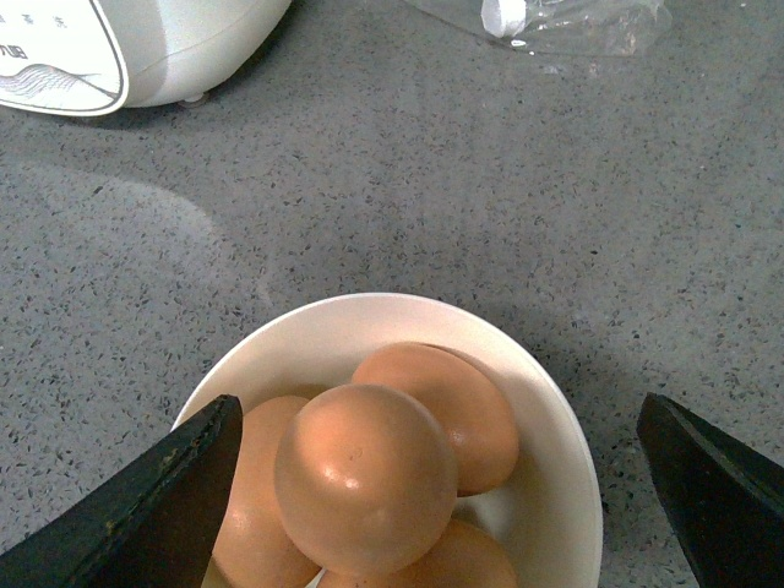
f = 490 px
- closest to fingertips between the bowl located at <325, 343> and the egg located at <365, 466>: the egg
